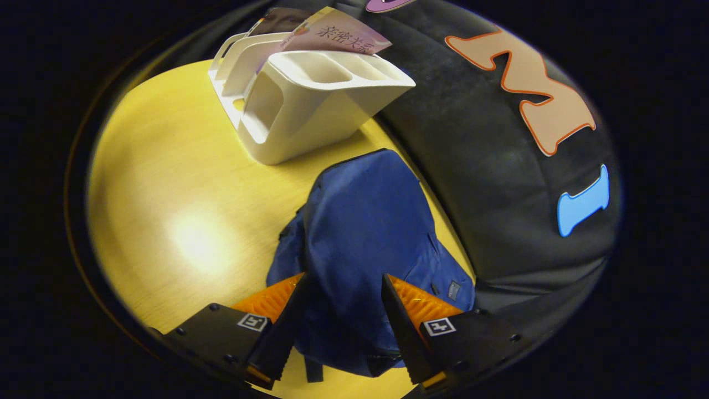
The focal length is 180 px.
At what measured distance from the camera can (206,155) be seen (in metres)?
0.144

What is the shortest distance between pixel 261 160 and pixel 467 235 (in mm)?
511

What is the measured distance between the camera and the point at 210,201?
0.138m

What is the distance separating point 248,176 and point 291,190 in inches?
2.15

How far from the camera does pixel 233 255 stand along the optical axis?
0.448 ft

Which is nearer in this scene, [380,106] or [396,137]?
[380,106]

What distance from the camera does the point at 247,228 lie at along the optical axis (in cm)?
15.5

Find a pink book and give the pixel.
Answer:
(338,36)

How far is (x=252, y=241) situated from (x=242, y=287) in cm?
5.5

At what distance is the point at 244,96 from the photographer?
0.612 feet

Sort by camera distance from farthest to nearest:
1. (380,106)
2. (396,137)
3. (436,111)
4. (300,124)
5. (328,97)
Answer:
(396,137), (436,111), (380,106), (300,124), (328,97)

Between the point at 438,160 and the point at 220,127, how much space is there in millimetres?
417

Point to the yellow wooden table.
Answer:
(167,221)

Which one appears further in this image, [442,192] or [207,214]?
[442,192]

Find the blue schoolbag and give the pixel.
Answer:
(365, 221)

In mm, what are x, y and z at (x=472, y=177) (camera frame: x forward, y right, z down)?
(323, 256, -65)

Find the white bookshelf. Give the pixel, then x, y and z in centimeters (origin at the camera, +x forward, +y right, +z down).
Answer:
(310, 105), at (12.1, -3.6, -9.2)

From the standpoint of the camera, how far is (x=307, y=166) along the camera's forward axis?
0.227 meters

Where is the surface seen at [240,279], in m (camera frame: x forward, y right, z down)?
(0.131, -0.110, 0.082)

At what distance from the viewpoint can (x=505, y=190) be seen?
279 mm

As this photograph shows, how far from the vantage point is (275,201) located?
0.183 meters
